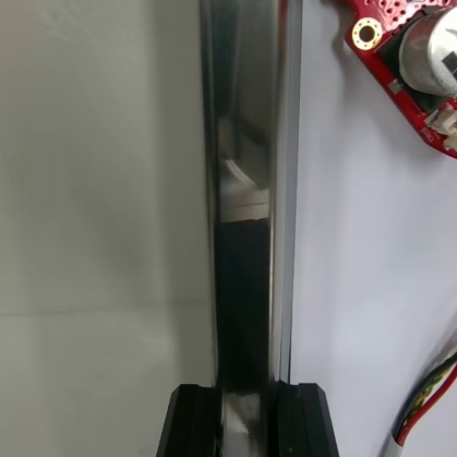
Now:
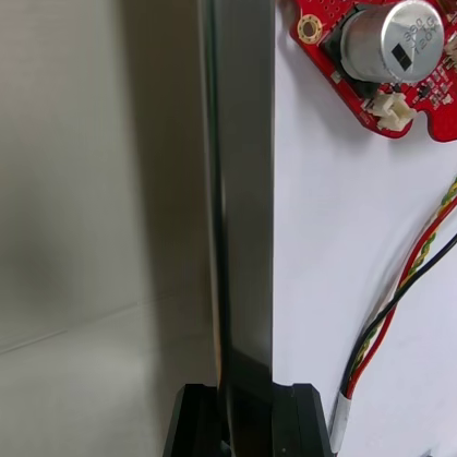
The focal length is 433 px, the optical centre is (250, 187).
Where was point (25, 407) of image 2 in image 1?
out of view
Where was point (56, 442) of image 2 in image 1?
out of view
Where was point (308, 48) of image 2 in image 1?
moved
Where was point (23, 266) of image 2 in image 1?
out of view
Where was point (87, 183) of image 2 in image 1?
out of view
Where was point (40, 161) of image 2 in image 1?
out of view
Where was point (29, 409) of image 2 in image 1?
out of view
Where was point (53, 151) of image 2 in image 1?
out of view
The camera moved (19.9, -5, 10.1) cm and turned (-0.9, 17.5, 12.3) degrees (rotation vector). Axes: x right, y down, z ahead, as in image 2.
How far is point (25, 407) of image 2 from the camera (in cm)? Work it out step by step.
Same point in image 1: out of view, so can't triangulate
Depth by eye ≈ 9.8 cm
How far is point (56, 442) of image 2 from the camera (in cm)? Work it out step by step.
Same point in image 1: out of view, so can't triangulate
Depth by eye ≈ 10.5 cm
